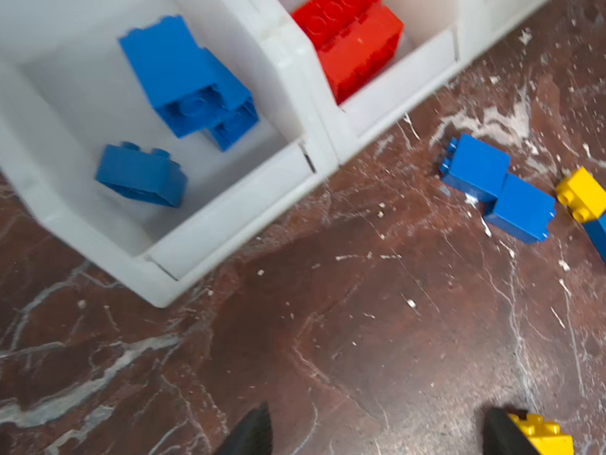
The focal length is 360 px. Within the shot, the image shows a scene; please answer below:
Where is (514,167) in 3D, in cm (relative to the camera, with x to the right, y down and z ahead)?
(15.8, -4.2, 24.0)

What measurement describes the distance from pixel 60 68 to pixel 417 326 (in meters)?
0.27

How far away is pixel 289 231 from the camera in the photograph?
0.777 ft

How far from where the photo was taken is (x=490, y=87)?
0.25 metres

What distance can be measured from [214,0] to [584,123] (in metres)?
0.27

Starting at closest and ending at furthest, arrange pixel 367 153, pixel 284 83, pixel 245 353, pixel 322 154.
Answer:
pixel 284 83, pixel 322 154, pixel 245 353, pixel 367 153

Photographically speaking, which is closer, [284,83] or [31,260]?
[284,83]

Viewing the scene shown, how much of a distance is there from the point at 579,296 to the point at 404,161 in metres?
0.15

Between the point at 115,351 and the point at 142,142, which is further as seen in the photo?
the point at 142,142

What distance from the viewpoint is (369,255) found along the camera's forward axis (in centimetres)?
23.2

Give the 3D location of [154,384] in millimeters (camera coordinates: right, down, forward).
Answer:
(-80, 83, 223)

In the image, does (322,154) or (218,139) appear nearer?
(322,154)

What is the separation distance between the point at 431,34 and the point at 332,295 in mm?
181

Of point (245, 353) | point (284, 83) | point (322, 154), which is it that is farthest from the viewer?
point (245, 353)

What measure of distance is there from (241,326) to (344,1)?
20.9 centimetres

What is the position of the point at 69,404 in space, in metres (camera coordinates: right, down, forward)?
(-0.121, 0.089, 0.223)

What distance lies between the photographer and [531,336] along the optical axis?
21.7cm

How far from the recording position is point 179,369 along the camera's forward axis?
22.4cm

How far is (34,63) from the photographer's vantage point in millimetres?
259

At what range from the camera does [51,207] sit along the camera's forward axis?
0.16 meters

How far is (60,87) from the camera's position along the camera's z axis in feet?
0.84

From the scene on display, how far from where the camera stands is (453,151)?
0.23 meters

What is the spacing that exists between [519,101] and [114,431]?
0.33m
